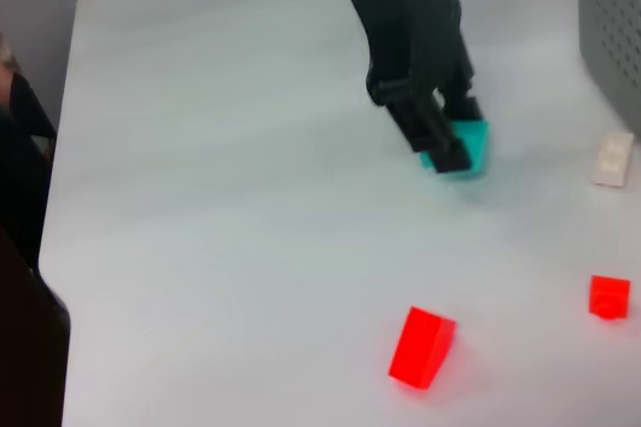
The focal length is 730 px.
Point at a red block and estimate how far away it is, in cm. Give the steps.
Position in the image: (429, 333)
Opposite edges: (409, 384), (435, 315)
Size in the image = sqrt((435 - 409)^2 + (384 - 315)^2) = 74 px
Physical size ≈ 3.1 cm
Distance from the camera = focal length * physical size / size in the image = 730 * 3.1 / 74 = 30.6 cm
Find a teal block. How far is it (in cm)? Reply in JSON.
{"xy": [475, 132], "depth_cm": 39.9}
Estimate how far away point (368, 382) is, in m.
0.327
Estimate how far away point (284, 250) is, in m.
0.399
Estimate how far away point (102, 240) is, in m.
0.441
